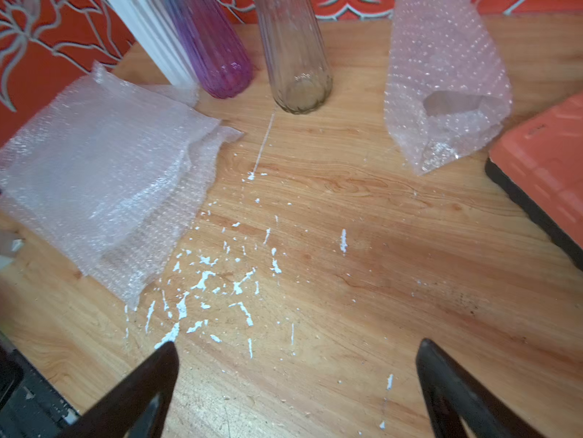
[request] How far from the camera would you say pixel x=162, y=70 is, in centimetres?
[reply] 50.2 cm
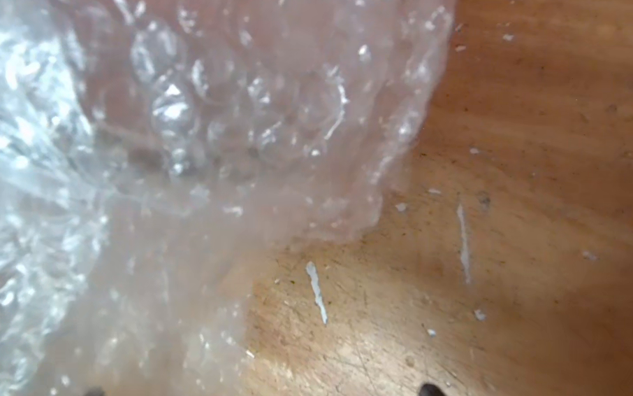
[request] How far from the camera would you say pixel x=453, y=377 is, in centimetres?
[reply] 14.5 cm
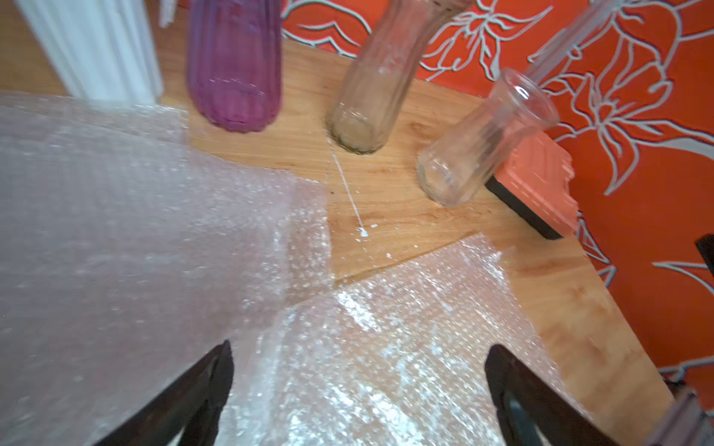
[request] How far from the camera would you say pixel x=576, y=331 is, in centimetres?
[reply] 41.5 cm
